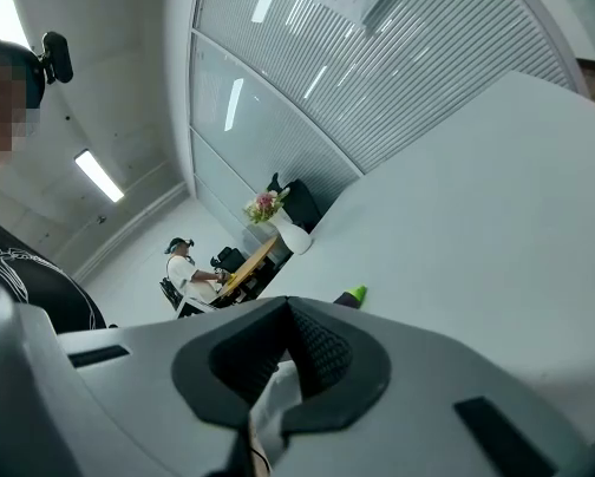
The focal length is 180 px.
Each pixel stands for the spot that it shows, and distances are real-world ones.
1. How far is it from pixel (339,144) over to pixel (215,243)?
3577 millimetres
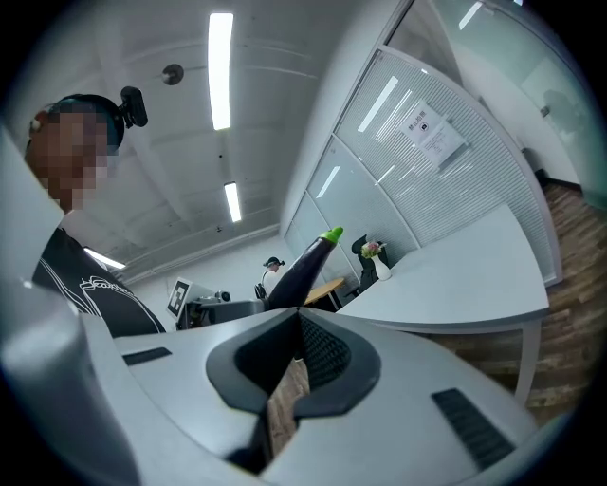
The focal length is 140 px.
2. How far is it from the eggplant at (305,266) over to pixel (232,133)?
3202 millimetres
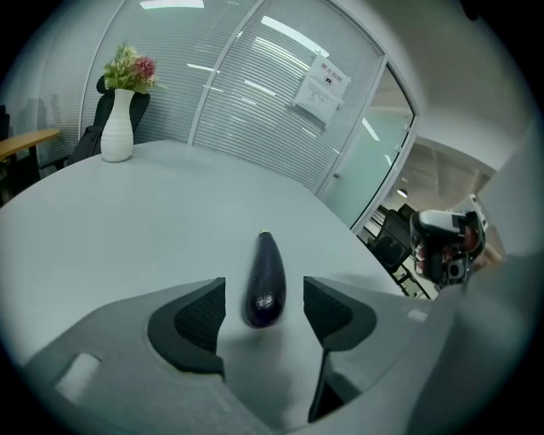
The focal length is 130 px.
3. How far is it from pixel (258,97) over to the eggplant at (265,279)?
989 millimetres
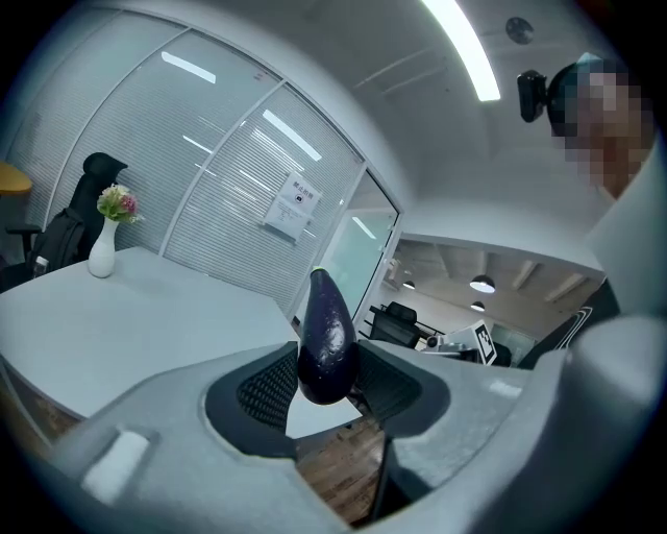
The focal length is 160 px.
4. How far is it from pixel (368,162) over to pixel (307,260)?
1271 millimetres
